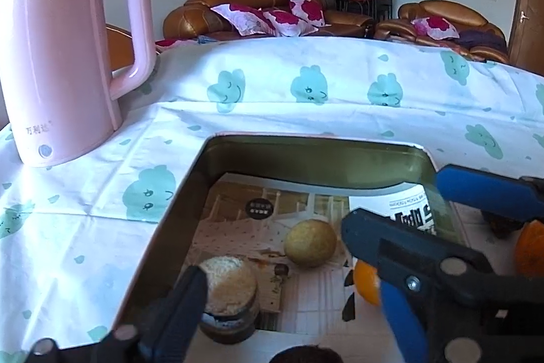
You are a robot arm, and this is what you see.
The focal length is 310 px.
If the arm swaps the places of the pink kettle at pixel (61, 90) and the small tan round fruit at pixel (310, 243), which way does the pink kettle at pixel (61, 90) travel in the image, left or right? Right
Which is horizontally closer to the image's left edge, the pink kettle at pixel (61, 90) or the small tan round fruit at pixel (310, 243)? The pink kettle
